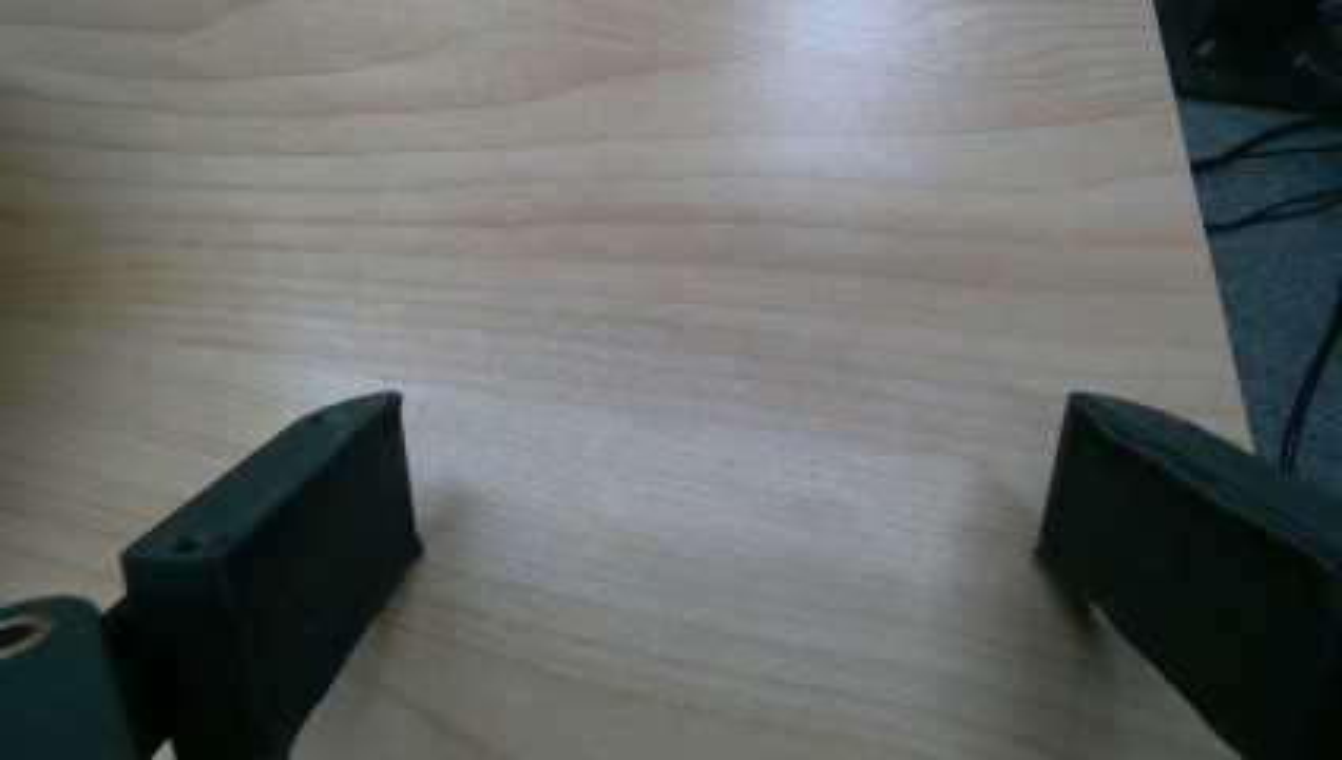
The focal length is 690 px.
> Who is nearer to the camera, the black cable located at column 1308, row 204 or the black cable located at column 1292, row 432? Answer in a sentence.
In this photo, of the black cable located at column 1308, row 204 and the black cable located at column 1292, row 432, the one closer to the camera is the black cable located at column 1292, row 432.
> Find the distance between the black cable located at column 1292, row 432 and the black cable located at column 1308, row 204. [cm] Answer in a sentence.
Measured point to point, the black cable located at column 1292, row 432 and the black cable located at column 1308, row 204 are 40.6 cm apart.
